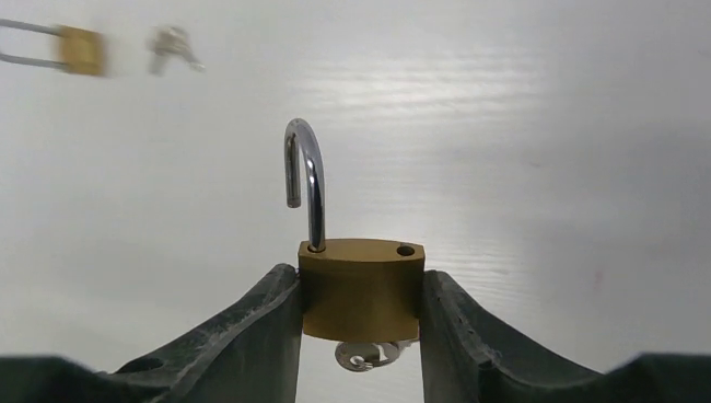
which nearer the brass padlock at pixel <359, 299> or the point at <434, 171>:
brass padlock at pixel <359, 299>
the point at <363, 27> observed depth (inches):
10.4
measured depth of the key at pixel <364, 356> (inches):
5.9
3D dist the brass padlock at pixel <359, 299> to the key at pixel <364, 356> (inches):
1.0
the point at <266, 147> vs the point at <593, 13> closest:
point at <593, 13>
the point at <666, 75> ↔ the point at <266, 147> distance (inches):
8.6
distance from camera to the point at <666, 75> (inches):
8.4
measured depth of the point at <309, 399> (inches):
12.5
